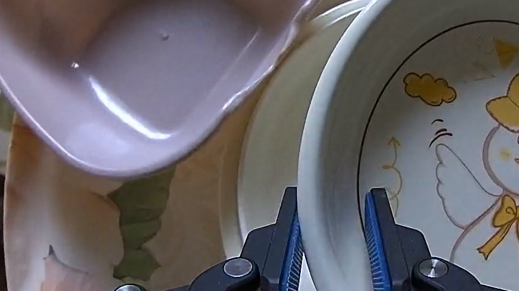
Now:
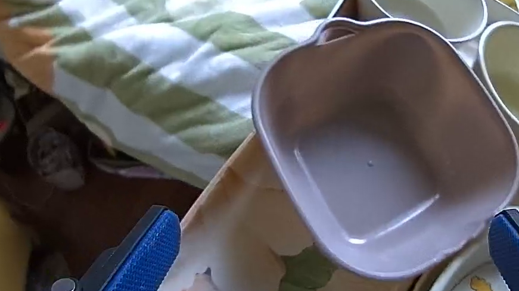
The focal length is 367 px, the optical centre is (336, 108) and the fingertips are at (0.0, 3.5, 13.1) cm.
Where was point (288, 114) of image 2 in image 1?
[56, 40]
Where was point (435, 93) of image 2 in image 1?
out of view
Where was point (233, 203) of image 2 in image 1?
[42, 162]
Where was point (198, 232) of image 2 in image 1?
[23, 213]
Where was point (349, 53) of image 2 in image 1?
out of view
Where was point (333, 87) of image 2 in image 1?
out of view
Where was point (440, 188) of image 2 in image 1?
[260, 20]
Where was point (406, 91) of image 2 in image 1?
out of view
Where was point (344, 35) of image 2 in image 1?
out of view
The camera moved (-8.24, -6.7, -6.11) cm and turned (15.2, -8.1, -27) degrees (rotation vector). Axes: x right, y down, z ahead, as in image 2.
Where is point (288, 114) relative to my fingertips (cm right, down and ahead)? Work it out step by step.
Match in image 1: (56, 40)
Lens distortion: too large to triangulate
Depth ≈ 26.6 cm
Right of the camera = (x − centre x) × depth ÷ focal length = (288 − 336) × 26.6 ÷ 367 = -3.5 cm
Down from the camera = (y − centre y) × depth ÷ focal length = (114 − 108) × 26.6 ÷ 367 = 0.4 cm
From the fingertips = (right, down, depth) − fingertips = (-3.5, 0.4, 26.6) − (0.0, 3.5, 13.1) = (-3.5, -3.1, 13.5) cm
Would closing now pinch that exact spot? no
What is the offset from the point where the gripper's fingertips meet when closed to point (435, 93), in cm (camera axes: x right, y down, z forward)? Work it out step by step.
Match in image 1: out of view, so can't triangulate
Depth ≈ 28.7 cm
Right of the camera ≈ 8.0 cm
Down from the camera ≈ -1.2 cm
From the fingertips = (right, down, depth) − fingertips = (8.0, -1.2, 28.7) − (0.0, 3.5, 13.1) = (8.0, -4.7, 15.6) cm
Would closing now pinch that exact spot? no
